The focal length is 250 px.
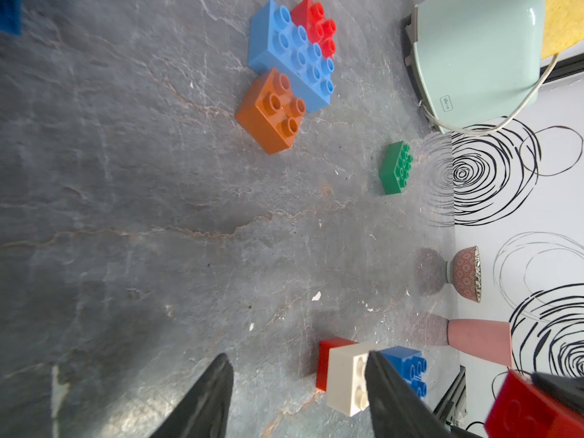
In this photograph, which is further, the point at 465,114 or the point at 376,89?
the point at 465,114

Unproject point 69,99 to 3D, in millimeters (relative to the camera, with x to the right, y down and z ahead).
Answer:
(-80, -40, 90)

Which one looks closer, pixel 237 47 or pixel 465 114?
pixel 237 47

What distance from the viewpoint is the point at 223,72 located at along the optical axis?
0.14 metres

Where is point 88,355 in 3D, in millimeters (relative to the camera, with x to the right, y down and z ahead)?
(-73, 46, 88)

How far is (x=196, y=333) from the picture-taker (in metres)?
0.12

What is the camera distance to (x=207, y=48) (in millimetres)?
133

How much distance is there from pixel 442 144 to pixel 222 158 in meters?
0.66

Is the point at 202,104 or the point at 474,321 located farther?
the point at 474,321

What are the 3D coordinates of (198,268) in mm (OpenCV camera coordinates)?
(-46, 23, 121)

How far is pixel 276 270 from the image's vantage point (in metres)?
0.16

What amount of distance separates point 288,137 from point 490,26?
389 millimetres

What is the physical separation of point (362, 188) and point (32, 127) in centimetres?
24.3

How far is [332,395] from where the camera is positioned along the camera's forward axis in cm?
15.7

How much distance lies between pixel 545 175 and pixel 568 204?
0.08 m

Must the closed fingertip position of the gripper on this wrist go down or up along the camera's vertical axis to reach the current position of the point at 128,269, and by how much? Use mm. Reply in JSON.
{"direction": "up", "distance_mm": 33}

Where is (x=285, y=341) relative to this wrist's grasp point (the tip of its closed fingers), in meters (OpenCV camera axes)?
(-0.006, 0.024, 0.067)

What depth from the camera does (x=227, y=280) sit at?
133 mm

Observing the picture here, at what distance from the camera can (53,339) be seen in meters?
0.08

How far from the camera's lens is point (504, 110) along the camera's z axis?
419 millimetres

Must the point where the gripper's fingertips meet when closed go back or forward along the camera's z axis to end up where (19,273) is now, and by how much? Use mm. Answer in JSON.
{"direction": "back", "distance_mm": 17}

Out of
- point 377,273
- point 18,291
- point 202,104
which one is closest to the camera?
point 18,291

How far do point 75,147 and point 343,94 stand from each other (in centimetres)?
22.1

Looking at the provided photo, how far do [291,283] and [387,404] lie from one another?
103mm

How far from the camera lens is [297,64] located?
0.512 ft

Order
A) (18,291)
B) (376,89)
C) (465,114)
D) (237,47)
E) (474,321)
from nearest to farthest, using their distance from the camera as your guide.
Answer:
(18,291)
(237,47)
(376,89)
(465,114)
(474,321)

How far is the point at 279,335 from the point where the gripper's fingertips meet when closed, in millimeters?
66
